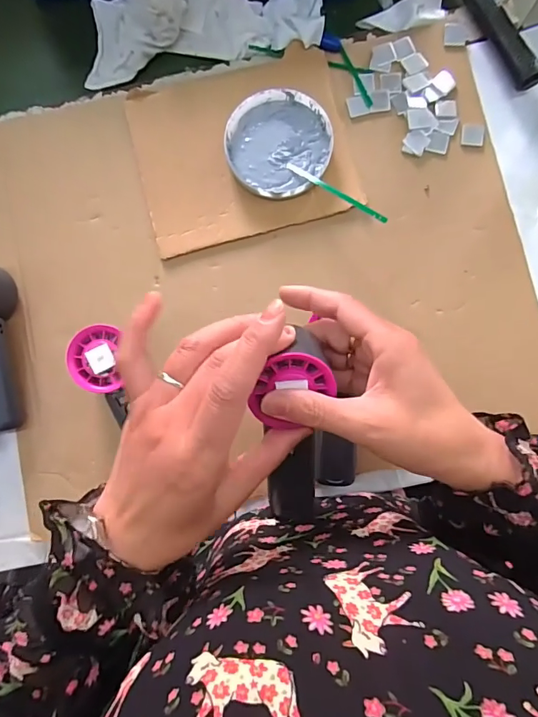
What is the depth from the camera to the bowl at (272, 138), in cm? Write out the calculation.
Edges: (278, 88), (278, 200)
Actual size across the line of sight ≈ 10.7 cm
Size in the image = 200 - 88 = 112 px
Focal length ≈ 430 px
Depth = focal length * actual size / size in the image = 430 * 10.7 / 112 = 41.1 cm
